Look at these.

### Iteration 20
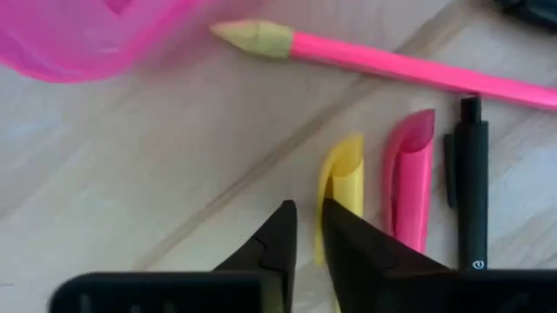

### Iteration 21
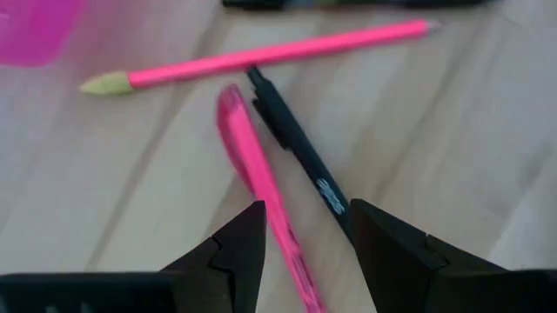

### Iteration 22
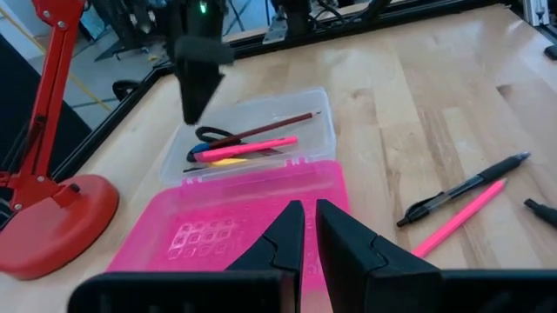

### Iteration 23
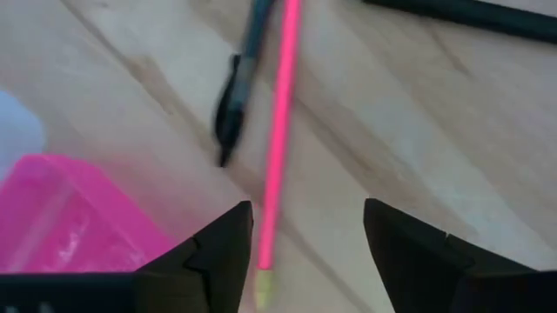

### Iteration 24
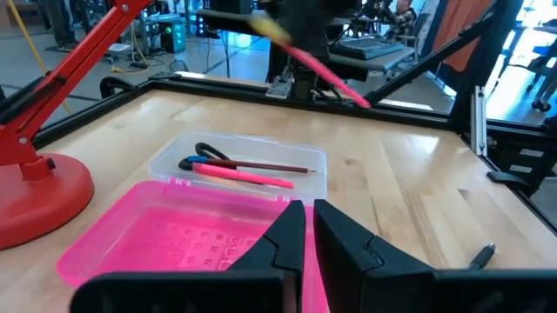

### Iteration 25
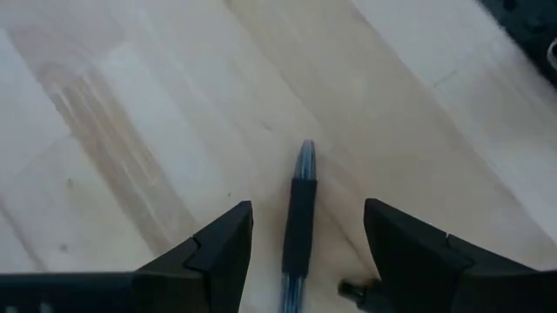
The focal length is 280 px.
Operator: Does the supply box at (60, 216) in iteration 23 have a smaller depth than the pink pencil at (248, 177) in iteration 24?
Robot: Yes
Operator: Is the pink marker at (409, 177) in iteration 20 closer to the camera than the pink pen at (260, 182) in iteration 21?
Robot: Yes
